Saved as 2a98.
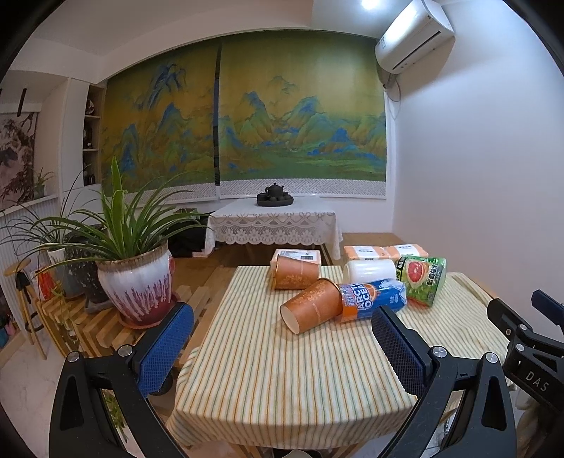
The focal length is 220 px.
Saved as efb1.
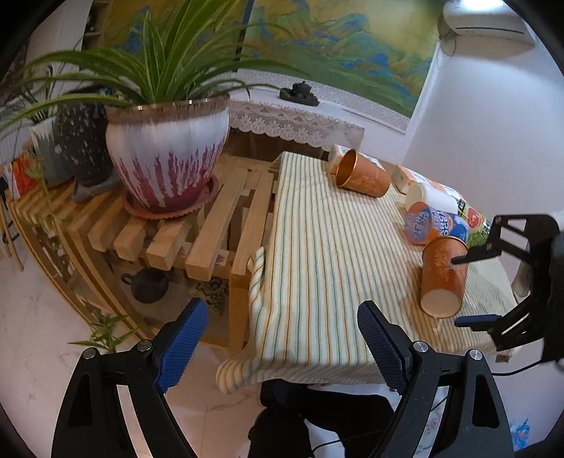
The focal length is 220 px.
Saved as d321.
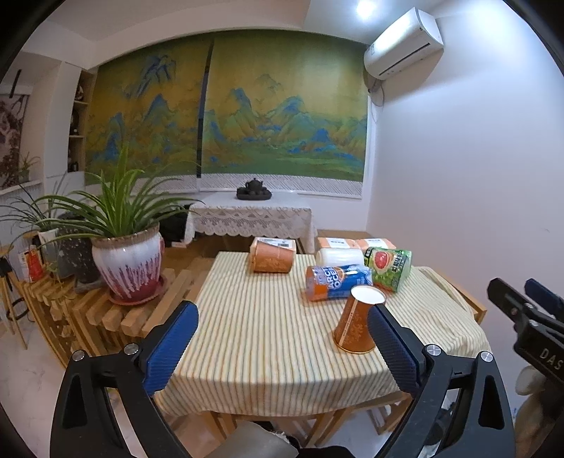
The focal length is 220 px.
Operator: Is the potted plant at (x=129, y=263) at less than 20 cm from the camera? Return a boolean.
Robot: false
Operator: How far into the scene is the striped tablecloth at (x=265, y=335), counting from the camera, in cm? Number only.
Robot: 31.0
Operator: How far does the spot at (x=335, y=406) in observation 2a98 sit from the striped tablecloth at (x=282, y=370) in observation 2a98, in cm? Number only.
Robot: 9.0
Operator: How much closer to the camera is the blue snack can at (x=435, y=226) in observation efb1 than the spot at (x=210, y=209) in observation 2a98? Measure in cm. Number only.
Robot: 158.7
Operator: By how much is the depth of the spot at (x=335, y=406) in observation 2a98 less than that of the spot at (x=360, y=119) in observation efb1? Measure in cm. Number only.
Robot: 130.6
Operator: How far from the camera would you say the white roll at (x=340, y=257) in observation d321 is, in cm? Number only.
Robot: 45.3
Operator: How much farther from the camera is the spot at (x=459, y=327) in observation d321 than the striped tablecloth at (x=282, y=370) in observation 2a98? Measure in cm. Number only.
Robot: 4.3
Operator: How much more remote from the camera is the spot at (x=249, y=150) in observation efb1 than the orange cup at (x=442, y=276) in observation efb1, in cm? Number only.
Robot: 140.8
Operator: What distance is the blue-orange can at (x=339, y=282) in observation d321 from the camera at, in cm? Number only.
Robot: 38.5
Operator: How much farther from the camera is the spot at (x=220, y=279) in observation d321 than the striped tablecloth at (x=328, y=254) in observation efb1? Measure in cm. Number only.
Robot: 21.6
